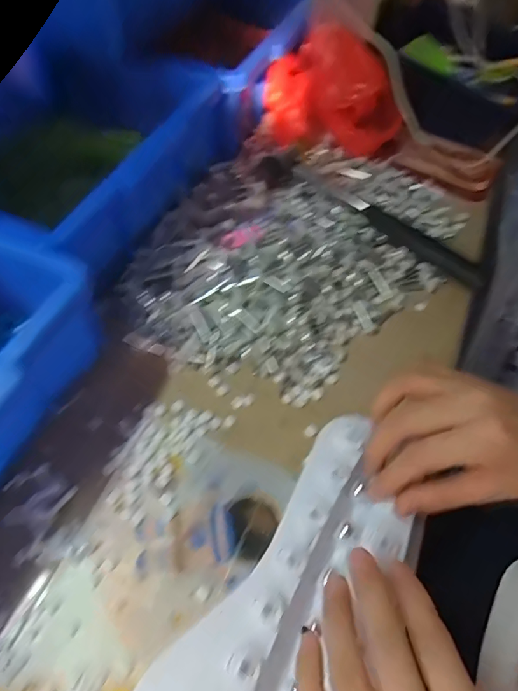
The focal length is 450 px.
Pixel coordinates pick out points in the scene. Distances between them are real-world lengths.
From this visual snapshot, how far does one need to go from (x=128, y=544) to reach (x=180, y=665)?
83mm

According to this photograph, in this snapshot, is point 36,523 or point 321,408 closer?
point 36,523

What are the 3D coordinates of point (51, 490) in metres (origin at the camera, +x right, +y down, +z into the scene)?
(-0.136, 0.095, 0.296)

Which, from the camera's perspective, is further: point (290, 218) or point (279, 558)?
point (290, 218)

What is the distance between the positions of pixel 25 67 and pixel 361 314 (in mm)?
322

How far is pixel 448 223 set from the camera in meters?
0.455

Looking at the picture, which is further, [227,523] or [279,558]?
[227,523]

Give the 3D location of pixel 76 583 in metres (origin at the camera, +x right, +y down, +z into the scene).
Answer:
(-0.109, 0.143, 0.271)

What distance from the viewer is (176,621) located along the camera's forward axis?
0.860 ft

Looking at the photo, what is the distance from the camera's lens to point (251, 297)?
1.188 ft

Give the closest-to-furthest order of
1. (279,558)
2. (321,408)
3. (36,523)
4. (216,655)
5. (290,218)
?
(216,655) → (279,558) → (36,523) → (321,408) → (290,218)

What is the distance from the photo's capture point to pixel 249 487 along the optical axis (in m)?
0.305

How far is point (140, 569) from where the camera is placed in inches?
10.94

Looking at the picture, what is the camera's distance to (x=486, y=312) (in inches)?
22.06

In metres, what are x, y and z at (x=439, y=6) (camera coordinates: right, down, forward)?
(0.181, -0.340, 0.454)

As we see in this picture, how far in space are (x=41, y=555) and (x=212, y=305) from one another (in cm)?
20.6

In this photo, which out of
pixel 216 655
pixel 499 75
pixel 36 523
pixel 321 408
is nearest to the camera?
pixel 216 655

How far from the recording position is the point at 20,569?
27.3 centimetres

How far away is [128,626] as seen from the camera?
0.261 metres

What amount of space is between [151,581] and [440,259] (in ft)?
1.101

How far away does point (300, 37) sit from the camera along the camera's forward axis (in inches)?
18.48

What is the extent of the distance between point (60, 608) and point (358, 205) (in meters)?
0.396

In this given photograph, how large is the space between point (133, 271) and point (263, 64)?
0.252m
